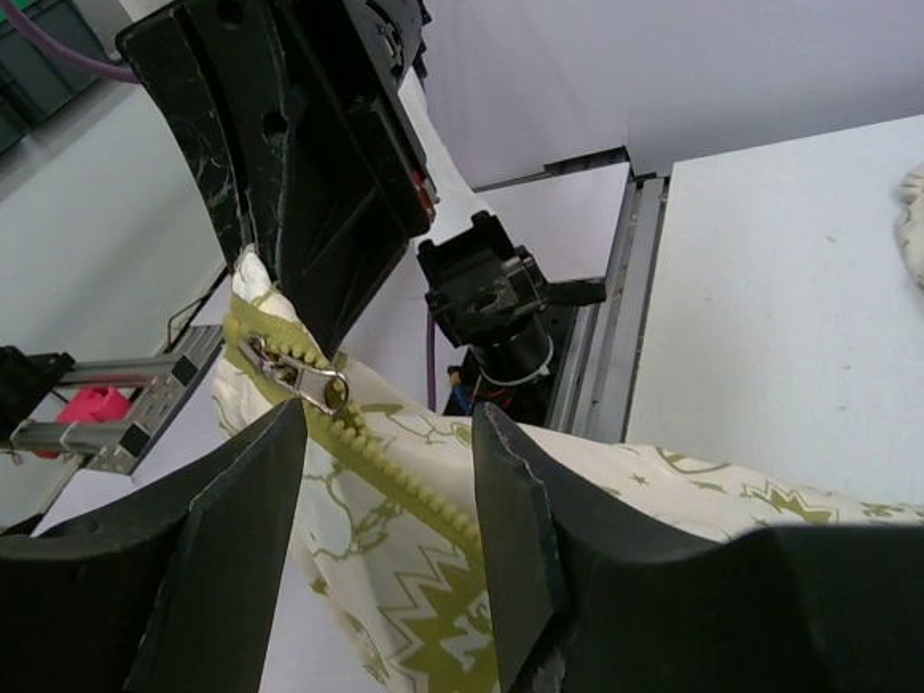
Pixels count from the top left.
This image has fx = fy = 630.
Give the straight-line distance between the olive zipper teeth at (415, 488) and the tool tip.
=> 22 millimeters
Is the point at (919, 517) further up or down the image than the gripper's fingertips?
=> down
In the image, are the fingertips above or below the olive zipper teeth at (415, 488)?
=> above
